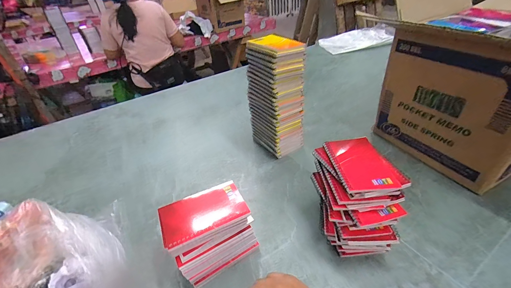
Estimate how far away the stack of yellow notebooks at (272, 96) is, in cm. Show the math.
Edge pixels: (280, 35), (276, 157)
Physical size ~ 32.2 cm
Apparent size = sqrt((280 - 276)**2 + (157 - 35)**2) = 122 px
Focal length ~ 240 px
Depth = focal length * physical size / apparent size = 240 * 32.2 / 122 = 63.3 cm
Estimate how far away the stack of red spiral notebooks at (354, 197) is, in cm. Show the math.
Edge pixels: (361, 137), (361, 255)
Physical size ~ 21.4 cm
Apparent size = 255 - 137 = 118 px
Depth = focal length * physical size / apparent size = 240 * 21.4 / 118 = 43.5 cm
